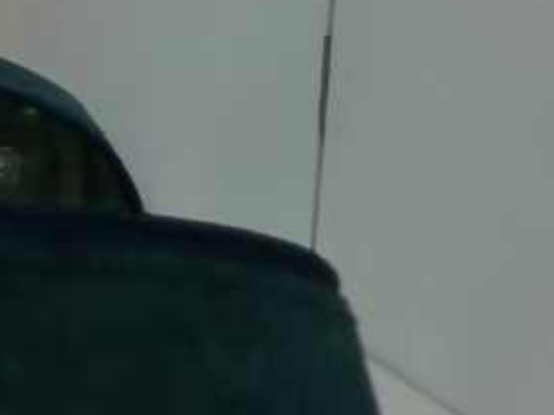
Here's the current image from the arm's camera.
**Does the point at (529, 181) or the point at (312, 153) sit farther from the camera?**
The point at (312, 153).

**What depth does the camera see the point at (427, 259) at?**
48.9 centimetres.

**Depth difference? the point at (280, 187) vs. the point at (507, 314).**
12.4 centimetres.

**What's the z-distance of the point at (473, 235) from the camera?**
46.2 centimetres.

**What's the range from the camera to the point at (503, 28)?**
42.9 centimetres.

